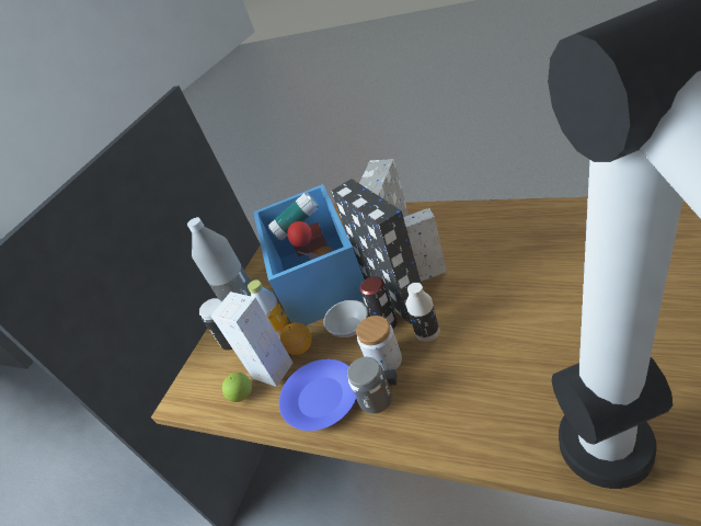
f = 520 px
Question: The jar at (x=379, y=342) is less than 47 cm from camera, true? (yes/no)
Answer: no

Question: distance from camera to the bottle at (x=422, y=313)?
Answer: about 107.3 cm

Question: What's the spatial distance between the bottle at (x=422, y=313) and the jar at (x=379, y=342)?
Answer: about 11.2 cm

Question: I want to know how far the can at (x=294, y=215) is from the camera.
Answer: about 132.2 cm

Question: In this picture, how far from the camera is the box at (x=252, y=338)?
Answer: about 106.2 cm

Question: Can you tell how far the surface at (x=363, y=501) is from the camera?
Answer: about 169.7 cm

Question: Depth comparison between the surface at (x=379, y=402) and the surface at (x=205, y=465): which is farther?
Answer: the surface at (x=205, y=465)

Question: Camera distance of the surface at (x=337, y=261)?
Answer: about 118.0 cm

